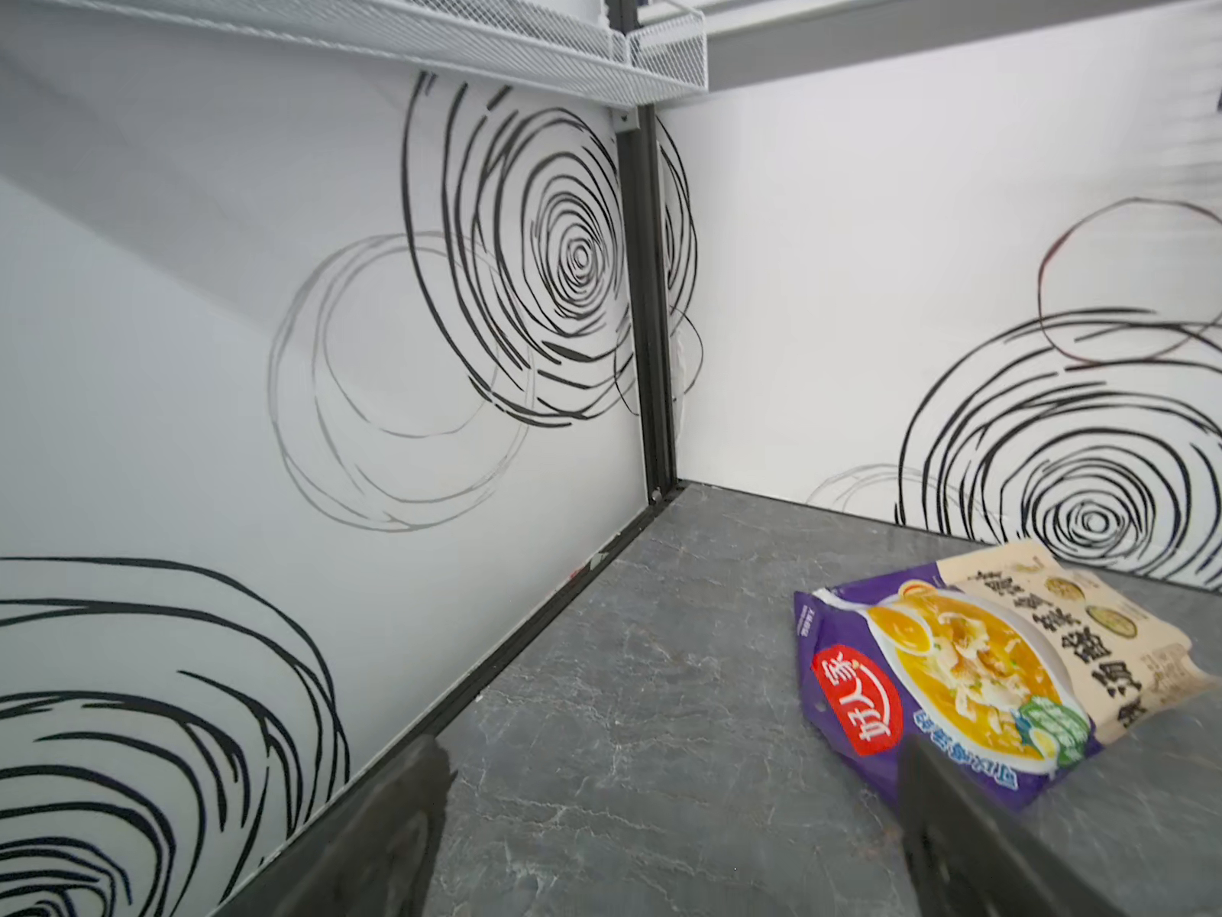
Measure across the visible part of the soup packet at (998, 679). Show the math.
True size ~ 23.4 cm
Edges: (812, 723), (1186, 636)
Apparent size = sqrt((1186 - 812)**2 + (723 - 636)**2) = 384 px
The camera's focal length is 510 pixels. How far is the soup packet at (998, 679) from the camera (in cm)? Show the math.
Distance = focal length * true size / apparent size = 510 * 23.4 / 384 = 31.1 cm
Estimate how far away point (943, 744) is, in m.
0.29
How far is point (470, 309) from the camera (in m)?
0.39
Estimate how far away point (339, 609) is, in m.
0.33
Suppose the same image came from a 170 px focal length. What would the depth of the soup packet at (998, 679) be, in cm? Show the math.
Distance = focal length * true size / apparent size = 170 * 23.4 / 384 = 10.4 cm
